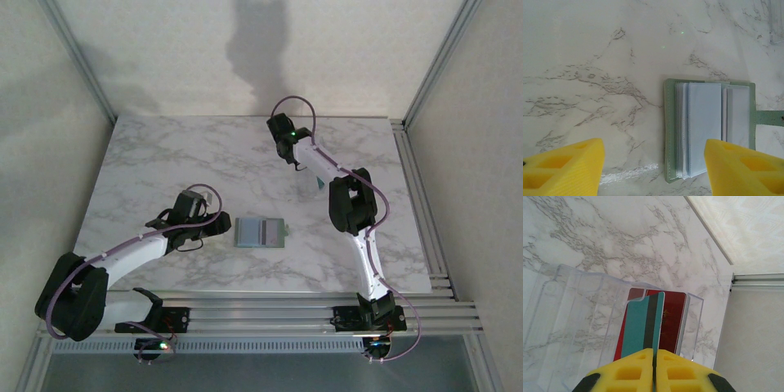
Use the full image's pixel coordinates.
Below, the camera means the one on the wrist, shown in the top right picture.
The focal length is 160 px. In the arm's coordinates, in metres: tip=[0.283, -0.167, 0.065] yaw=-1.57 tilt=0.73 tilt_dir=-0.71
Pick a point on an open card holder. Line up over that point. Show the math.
Open card holder: pixel (708, 126)
Spot straight below the gripper: (623, 131)
Offset right in the picture ~ 0.089 m
Offset up in the picture ~ 0.000 m
Picture right, in the arm's axes = (cos(yaw), sin(yaw)) = (cos(-1.57), sin(-1.57)) = (0.001, -1.000)
Picture up, in the arm's axes = (-sin(yaw), cos(yaw)) = (1.000, 0.001)
Move = offset right * picture right + offset up * picture up = 0.089 * (0.001, -1.000) + 0.000 * (1.000, 0.001) = (0.000, -0.089) m
Goal = tip + move = (0.283, -0.167) + (0.000, -0.089) = (0.283, -0.256) m
Length of the move = sqrt(0.000**2 + (-0.089)**2) = 0.089 m
Lined up before moving (within 0.02 m)? 0.089 >= 0.02, so no
